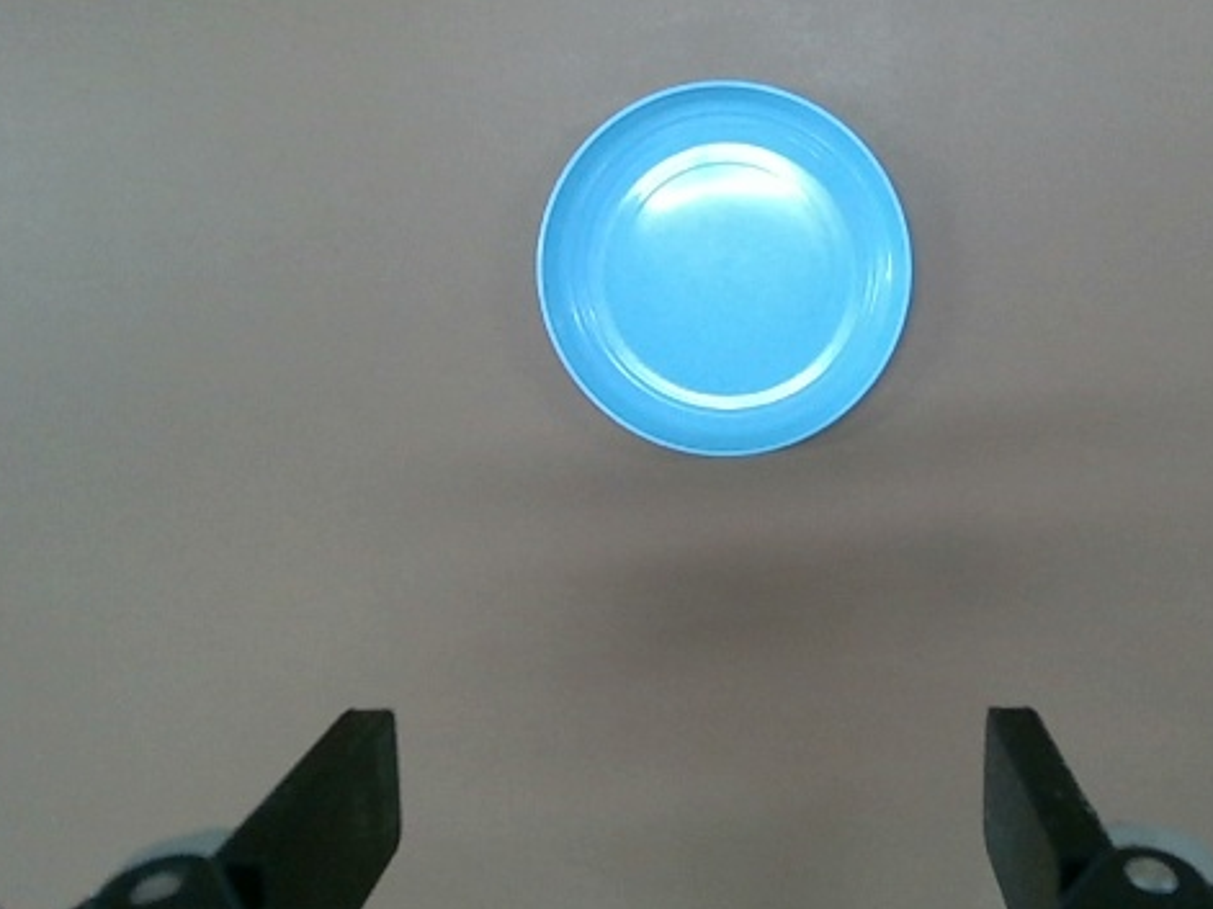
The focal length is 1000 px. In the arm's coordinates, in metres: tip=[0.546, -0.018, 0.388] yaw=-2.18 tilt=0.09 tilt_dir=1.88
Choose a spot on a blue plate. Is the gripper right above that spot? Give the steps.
Blue plate: pixel (724, 245)
Going straight down, the gripper lands at: (775, 356)
Offset right in the image ~ -0.027 m
Offset up in the image ~ 0.061 m
Image right, in the arm's axes = (cos(yaw), sin(yaw)) = (cos(-2.18), sin(-2.18)) = (-0.572, -0.820)
Image up, in the arm's axes = (-sin(yaw), cos(yaw)) = (0.820, -0.572)
Move = offset right * image right + offset up * image up = -0.027 * (-0.572, -0.820) + 0.061 * (0.820, -0.572) = (0.065, -0.013) m
Goal = tip + move = (0.546, -0.018) + (0.065, -0.013) = (0.611, -0.031) m
Length of the move = sqrt(0.065**2 + (-0.013)**2) = 0.066 m
Lined up (within 0.02 m)? 0.066 >= 0.02, so no
